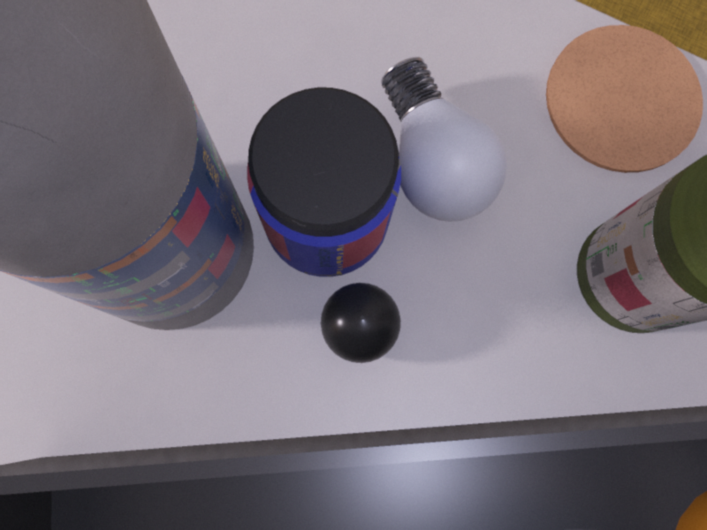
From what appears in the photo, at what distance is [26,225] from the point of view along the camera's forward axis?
16.0 centimetres

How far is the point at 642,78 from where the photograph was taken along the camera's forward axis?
390mm

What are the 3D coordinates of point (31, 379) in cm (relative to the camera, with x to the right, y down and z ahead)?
(-16.4, 5.8, 35.3)

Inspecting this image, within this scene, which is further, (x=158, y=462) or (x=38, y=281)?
(x=158, y=462)

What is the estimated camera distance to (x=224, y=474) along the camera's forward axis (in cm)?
23.2

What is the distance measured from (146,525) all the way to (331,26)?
28.4 centimetres

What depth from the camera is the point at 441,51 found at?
39.5 cm

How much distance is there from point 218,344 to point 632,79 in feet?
0.892

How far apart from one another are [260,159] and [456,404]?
0.165 meters

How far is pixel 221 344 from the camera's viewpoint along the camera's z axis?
35.9 centimetres

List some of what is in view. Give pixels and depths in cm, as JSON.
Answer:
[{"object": "ball", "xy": [361, 322], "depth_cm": 32.3}, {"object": "jar", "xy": [324, 179], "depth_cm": 27.7}]

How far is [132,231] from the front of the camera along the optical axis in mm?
199

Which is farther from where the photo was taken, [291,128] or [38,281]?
[291,128]

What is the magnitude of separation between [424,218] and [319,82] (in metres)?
0.097

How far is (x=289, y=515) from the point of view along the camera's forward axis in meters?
0.341

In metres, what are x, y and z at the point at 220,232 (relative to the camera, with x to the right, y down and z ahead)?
(-0.053, -0.013, 0.276)

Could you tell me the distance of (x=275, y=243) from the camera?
1.076 feet

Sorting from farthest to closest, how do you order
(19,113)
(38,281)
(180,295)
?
(180,295), (38,281), (19,113)
